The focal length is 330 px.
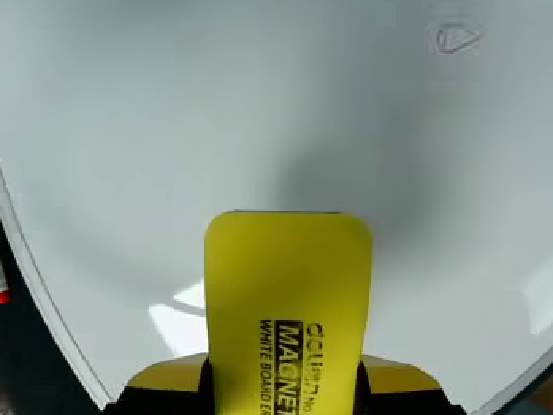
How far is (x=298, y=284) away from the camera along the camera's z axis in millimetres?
91

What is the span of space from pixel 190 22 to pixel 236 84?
5.9cm

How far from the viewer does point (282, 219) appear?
0.305 feet

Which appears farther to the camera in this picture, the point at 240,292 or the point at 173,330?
the point at 173,330

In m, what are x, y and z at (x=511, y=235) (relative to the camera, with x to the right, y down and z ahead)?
(0.163, 0.018, 0.190)

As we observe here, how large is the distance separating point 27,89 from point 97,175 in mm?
105

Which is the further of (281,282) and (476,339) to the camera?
(476,339)

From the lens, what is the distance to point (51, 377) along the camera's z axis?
0.195 m

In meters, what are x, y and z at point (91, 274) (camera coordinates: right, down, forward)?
(-0.122, 0.043, 0.192)

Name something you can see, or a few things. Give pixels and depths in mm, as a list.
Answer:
- eraser (289,285): 91 mm

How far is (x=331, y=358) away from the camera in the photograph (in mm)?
88

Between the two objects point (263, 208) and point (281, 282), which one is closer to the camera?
point (281, 282)

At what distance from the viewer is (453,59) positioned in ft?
0.628

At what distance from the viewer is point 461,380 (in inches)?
7.50

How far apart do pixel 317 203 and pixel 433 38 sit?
0.468 ft

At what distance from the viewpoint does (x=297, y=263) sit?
9.2cm

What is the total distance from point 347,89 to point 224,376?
0.170 metres

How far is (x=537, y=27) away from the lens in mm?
191
